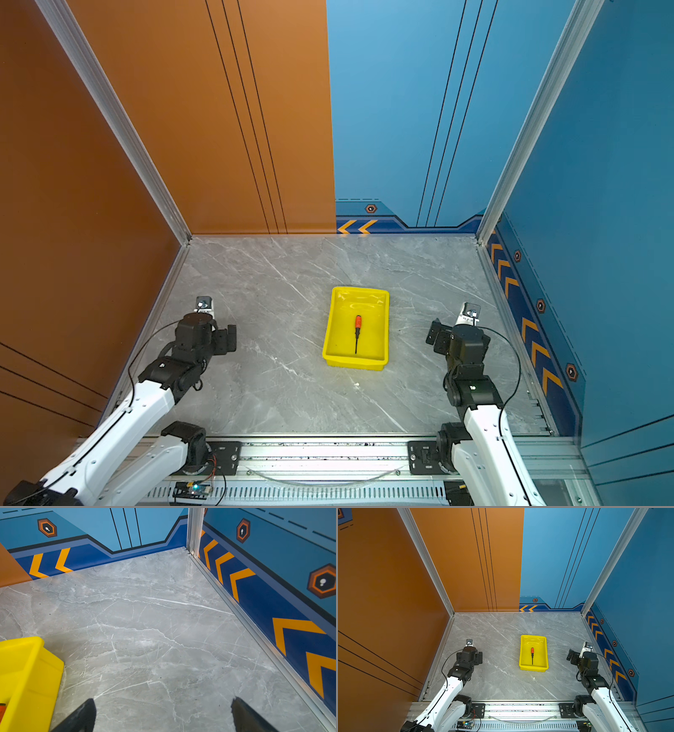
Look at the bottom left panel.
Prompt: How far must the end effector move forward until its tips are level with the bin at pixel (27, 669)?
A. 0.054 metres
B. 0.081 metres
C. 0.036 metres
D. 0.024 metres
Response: B

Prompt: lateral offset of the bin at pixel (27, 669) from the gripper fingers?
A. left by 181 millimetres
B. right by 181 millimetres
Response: A

